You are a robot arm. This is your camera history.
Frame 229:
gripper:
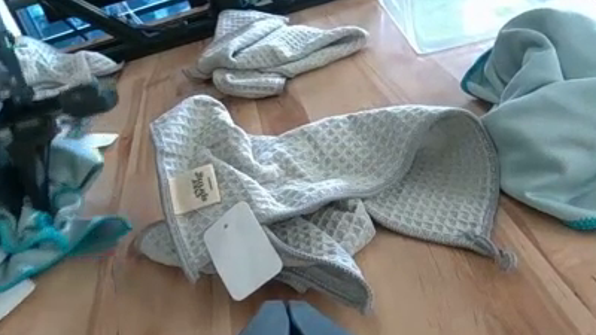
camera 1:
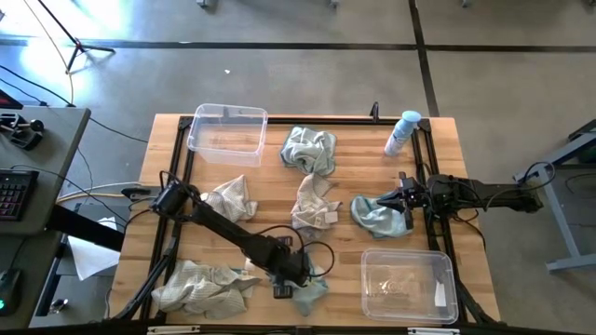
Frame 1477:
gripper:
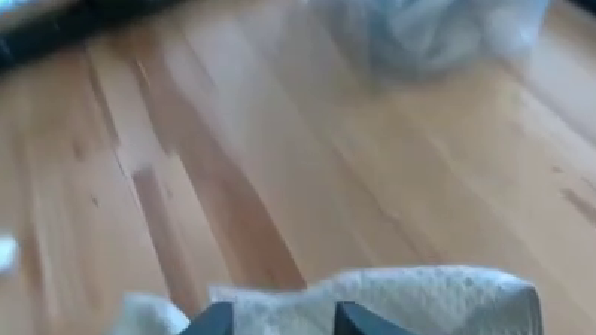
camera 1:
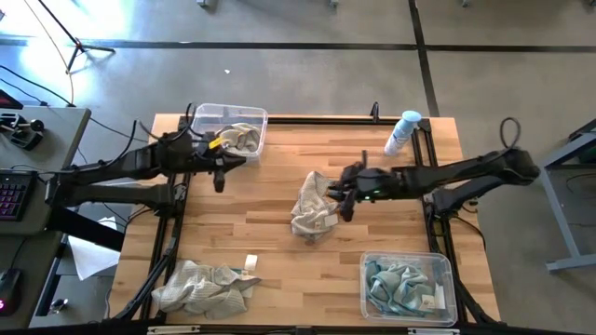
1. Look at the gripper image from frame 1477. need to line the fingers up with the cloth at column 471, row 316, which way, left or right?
Hmm, right.
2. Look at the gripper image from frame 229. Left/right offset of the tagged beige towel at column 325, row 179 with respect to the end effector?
4.1 centimeters to the right.
